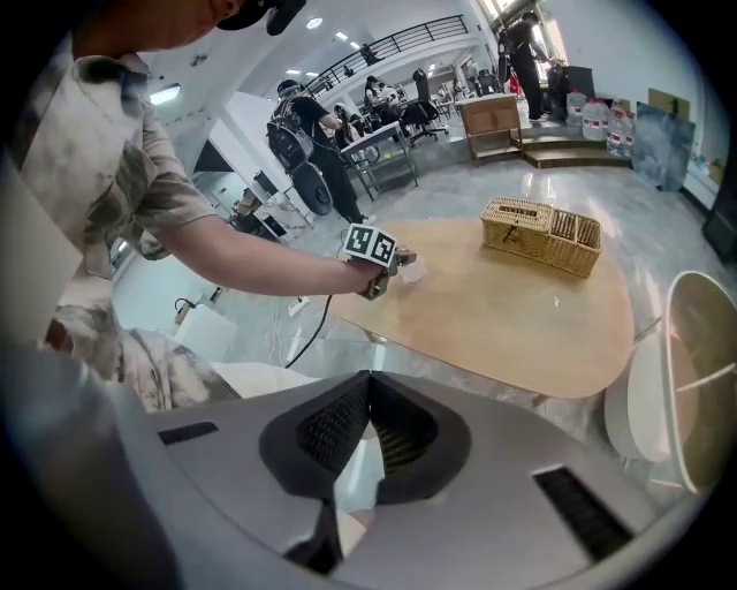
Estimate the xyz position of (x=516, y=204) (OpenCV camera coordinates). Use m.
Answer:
(0.388, -0.222, 0.358)

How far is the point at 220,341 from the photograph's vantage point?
6.749 ft

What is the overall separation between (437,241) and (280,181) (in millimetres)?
3453

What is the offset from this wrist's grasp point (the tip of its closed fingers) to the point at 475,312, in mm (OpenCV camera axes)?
(259, 7, 277)

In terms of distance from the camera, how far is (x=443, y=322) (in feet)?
1.35

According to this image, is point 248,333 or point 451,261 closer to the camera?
point 451,261

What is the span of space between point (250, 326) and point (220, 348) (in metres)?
0.71

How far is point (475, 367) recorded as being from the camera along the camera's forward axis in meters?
0.32

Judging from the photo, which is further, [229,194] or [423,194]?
[229,194]

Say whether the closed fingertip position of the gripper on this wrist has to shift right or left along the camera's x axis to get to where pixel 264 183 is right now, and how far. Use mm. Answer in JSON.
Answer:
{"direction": "left", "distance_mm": 2198}

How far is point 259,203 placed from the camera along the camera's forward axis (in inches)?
133.78

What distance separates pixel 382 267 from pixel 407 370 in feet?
2.38

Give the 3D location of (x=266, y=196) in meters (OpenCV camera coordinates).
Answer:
(-2.361, -2.081, 3.364)

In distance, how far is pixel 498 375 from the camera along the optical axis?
283 millimetres

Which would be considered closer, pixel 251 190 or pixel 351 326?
pixel 351 326

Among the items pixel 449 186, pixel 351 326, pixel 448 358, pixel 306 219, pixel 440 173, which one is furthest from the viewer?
pixel 306 219

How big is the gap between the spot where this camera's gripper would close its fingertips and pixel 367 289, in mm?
289

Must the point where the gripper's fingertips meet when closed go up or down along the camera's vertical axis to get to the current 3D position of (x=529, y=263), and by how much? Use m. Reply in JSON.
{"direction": "up", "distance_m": 0.118}

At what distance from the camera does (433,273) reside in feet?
1.68

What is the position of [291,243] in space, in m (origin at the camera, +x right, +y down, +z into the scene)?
(-1.496, -0.844, 3.110)

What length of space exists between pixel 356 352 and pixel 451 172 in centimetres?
240.9

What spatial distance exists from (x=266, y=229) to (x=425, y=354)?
176.65 inches

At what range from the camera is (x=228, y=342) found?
2156mm

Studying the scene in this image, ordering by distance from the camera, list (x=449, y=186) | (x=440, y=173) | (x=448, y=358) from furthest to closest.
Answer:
1. (x=440, y=173)
2. (x=449, y=186)
3. (x=448, y=358)

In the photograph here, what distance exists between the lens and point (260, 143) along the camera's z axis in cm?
229.5

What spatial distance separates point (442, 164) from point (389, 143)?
2.689 feet

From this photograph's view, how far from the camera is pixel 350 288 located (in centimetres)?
35.3
